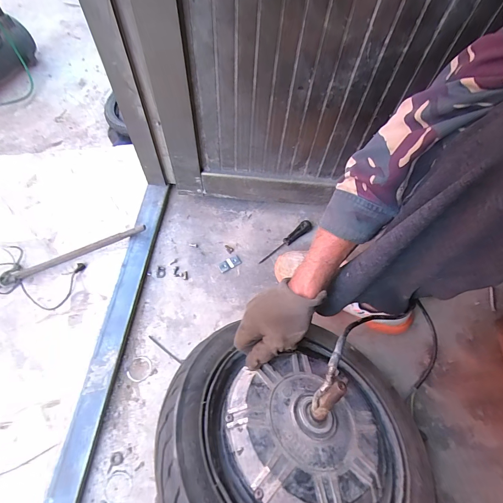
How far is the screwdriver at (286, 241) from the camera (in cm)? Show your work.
Opposite edges: (258, 262), (311, 222)
Actual size across the view ≈ 14.7 cm
Size in pixels = √((311 − 258)² + (262 − 222)²) = 66 px
Focal length ≈ 310 px
Depth = focal length × actual size / size in pixels = 310 × 14.7 / 66 = 69.0 cm
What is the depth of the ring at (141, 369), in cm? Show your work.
Opposite edges: (126, 369), (153, 369)
Actual size across the view ≈ 4.9 cm
Size in pixels = 153 − 126 = 27 px
Depth = focal length × actual size / size in pixels = 310 × 4.9 / 27 = 56.3 cm
